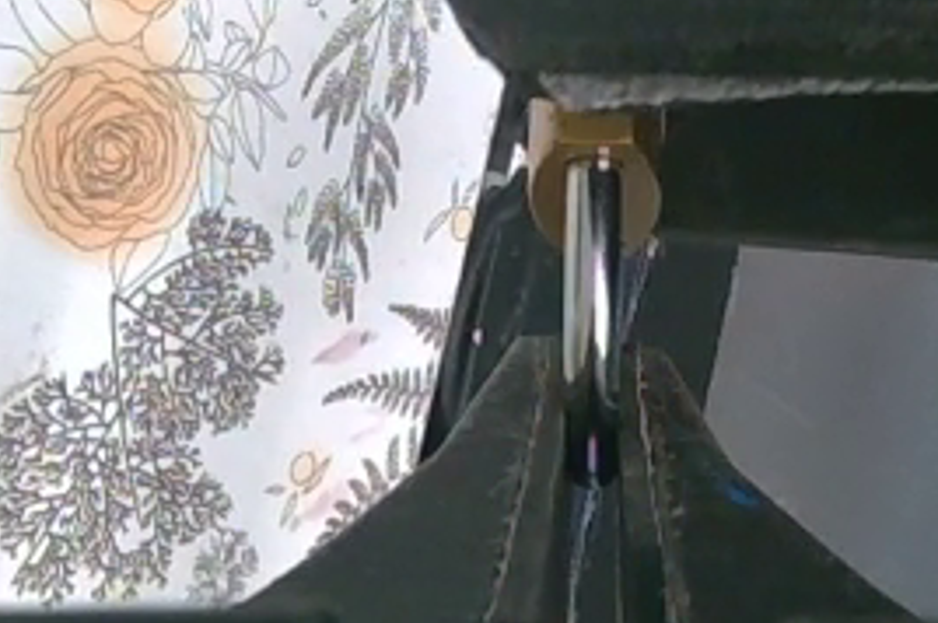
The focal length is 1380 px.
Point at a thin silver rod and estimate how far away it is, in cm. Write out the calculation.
Location: (589, 180)
Endpoints: (589, 481), (593, 162)
Size in pixels = √((593 − 589)² + (481 − 162)²) = 319 px
Actual size ≈ 2.8 cm
Depth = focal length × actual size / size in pixels = 1380 × 2.8 / 319 = 12.1 cm
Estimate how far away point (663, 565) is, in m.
0.09
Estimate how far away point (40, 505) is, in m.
0.26
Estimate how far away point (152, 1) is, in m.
0.27
